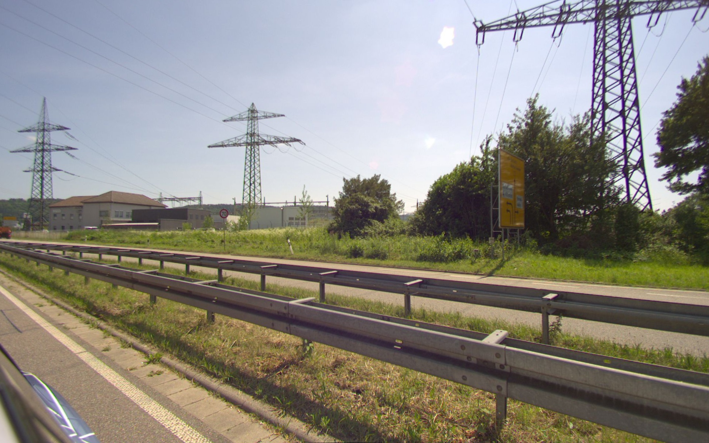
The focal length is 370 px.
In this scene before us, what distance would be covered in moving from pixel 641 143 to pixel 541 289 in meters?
21.0

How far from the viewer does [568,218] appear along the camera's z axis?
22.9 metres

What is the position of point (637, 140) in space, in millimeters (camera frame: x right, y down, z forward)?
(19634, -5262, 25078)

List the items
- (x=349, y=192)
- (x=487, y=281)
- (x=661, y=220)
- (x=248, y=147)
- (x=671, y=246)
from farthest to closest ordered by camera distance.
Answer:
1. (x=248, y=147)
2. (x=349, y=192)
3. (x=661, y=220)
4. (x=671, y=246)
5. (x=487, y=281)

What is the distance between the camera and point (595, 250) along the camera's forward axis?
19031mm

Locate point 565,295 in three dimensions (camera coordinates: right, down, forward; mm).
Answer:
(5694, 1922, 9672)

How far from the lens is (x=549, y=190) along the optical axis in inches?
886

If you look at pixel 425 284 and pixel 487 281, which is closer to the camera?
pixel 425 284

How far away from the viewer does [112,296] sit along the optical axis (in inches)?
290

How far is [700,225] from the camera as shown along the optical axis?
1652 cm

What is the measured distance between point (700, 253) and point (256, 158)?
61.4 m

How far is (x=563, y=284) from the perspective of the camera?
12.3 m

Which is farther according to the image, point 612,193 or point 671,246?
point 612,193

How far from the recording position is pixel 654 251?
17.1 metres

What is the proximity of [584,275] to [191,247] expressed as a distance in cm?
3069

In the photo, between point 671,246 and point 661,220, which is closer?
point 671,246

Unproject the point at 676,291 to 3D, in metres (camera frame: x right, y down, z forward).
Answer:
(9.60, 2.04, 10.79)

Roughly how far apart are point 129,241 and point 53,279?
128ft

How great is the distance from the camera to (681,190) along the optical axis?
80.0ft

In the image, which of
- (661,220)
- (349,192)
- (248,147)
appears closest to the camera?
(661,220)

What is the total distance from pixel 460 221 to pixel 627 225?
9.34 metres

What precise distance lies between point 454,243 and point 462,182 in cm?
631

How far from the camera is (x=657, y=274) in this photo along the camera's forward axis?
13.4 m
